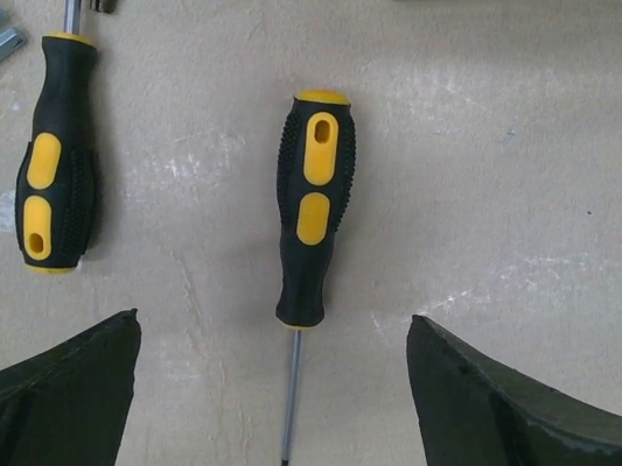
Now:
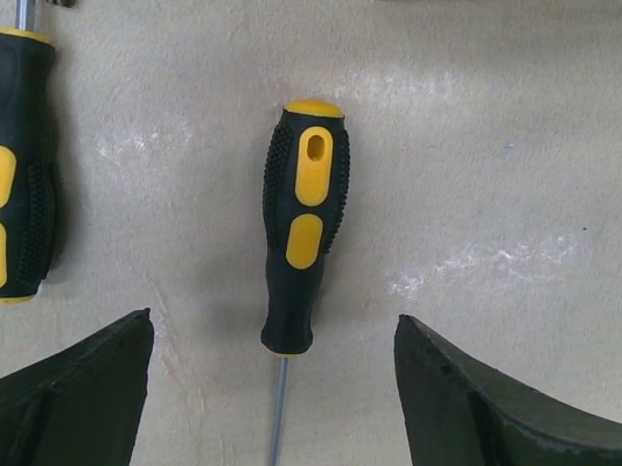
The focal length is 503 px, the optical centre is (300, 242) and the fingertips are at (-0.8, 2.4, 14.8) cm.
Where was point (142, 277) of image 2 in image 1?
[170, 256]
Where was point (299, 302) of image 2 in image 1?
[310, 276]
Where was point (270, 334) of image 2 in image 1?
[283, 308]
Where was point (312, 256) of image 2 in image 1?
[320, 233]
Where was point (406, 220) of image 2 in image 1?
[413, 204]
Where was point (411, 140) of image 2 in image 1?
[416, 128]
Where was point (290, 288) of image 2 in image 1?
[301, 264]
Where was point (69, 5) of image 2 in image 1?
[109, 11]
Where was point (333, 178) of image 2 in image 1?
[338, 160]
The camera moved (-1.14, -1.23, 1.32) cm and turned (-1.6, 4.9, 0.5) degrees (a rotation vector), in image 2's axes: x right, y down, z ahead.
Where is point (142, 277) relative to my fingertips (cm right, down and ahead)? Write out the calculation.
Match in image 1: (170, 256)
Lens distortion: small
Without the rotation = (170, 256) rotated by (1.6, -4.9, -0.5) degrees = (123, 243)
Disparity in y = 243 - 277 = -34 px
Pixels from centre = 243 - 242 = 1 px
Depth = (focal length · move down - pixels from centre · move ahead) / disparity = (503 · (-1.23) - 1 · 1.32) / (-34) = (-618.69 - 1.32) / (-34) = -620.01 / (-34) = 18.2 cm
Right of the camera = (x - centre x) · depth / focal length = (142 - 300) · 18.2 / 503 = -5.7 cm
Down from the camera = (y - centre y) · depth / focal length = (277 - 242) · 18.2 / 503 = 1.3 cm
From the fingertips = (right, down, depth) - fingertips = (-5.7, 1.3, 18.2) - (-0.8, 2.4, 14.8) = (-4.9, -1.1, 3.4) cm
Would closing now pinch that exact spot? no
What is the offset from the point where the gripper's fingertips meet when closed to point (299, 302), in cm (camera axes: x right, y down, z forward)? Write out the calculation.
Match in image 1: (310, 276)
Lens distortion: small
Without the rotation = (310, 276) rotated by (1.6, -4.9, -0.5) degrees = (267, 262)
Disparity in y = 262 - 302 = -40 px
Pixels from centre = 262 - 242 = 20 px
Depth = (focal length · move down - pixels from centre · move ahead) / disparity = (503 · (-1.23) - 20 · 1.32) / (-40) = (-618.69 - 26.4) / (-40) = -645.09 / (-40) = 16.1 cm
Right of the camera = (x - centre x) · depth / focal length = (299 - 300) · 16.1 / 503 = 0.0 cm
Down from the camera = (y - centre y) · depth / focal length = (302 - 242) · 16.1 / 503 = 1.9 cm
From the fingertips = (right, down, depth) - fingertips = (0.0, 1.9, 16.1) - (-0.8, 2.4, 14.8) = (0.8, -0.5, 1.3) cm
Would closing now pinch that exact spot? maybe
